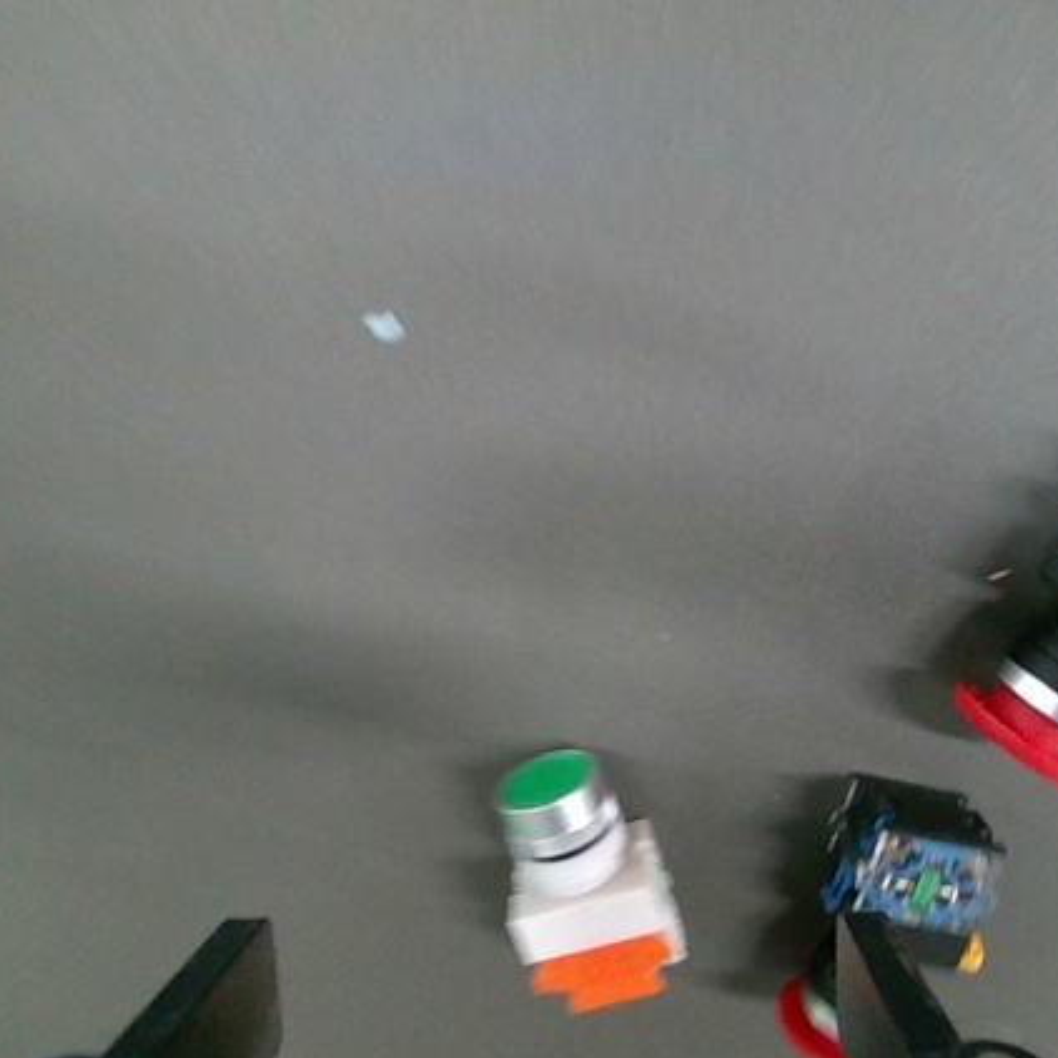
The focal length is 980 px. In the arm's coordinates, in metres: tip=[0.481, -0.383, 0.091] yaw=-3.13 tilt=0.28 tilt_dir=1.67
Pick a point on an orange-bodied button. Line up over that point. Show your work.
Orange-bodied button: at (592, 866)
Where the gripper would land: (571, 719)
Offset right in the picture ~ 0.005 m
Offset up in the picture ~ -0.025 m
Picture right, in the arm's axes = (cos(yaw), sin(yaw)) = (cos(-3.13), sin(-3.13)) = (-1.000, -0.012)
Picture up, in the arm's axes = (-sin(yaw), cos(yaw)) = (0.012, -1.000)
Move = offset right * picture right + offset up * picture up = 0.005 * (-1.000, -0.012) + (-0.025) * (0.012, -1.000) = (-0.005, 0.025) m
Target = tip + move = (0.481, -0.383) + (-0.005, 0.025) = (0.476, -0.358) m
Distance to move = sqrt((-0.005)**2 + 0.025**2) = 0.025 m
Lined up before the move (within 0.02 m)? 0.025 >= 0.02, so no
